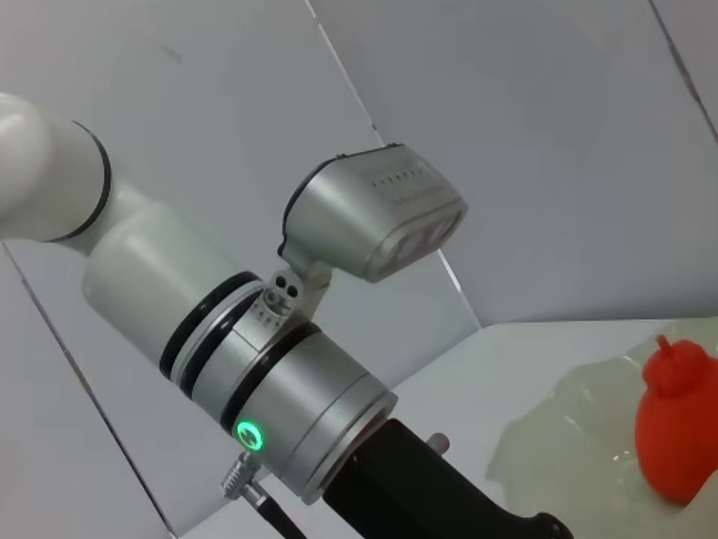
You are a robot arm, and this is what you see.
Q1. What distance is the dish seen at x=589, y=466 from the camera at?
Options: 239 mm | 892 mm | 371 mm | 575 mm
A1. 575 mm

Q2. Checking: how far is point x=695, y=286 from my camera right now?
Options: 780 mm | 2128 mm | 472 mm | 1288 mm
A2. 780 mm

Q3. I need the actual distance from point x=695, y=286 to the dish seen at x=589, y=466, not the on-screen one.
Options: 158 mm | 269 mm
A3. 269 mm

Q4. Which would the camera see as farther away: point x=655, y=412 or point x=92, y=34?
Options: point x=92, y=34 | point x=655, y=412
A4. point x=92, y=34

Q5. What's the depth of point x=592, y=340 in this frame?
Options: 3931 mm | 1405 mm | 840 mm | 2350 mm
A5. 840 mm

